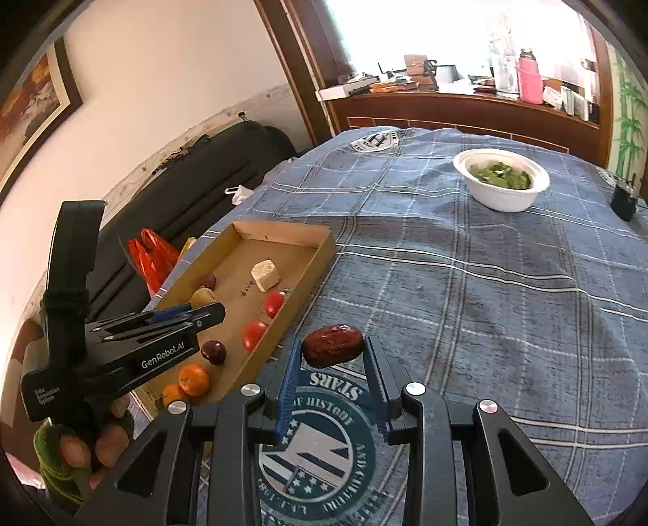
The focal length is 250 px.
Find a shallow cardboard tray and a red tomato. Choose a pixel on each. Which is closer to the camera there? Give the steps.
Shallow cardboard tray: pixel (300, 251), depth ≈ 34.5 cm
Red tomato: pixel (253, 331), depth ≈ 23.8 cm
Depths: 23.8 < 34.5
Closer: red tomato
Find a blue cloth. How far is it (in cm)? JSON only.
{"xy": [525, 311], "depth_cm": 18.8}
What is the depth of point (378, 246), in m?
0.309
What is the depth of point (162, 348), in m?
0.103
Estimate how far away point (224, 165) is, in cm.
108.8
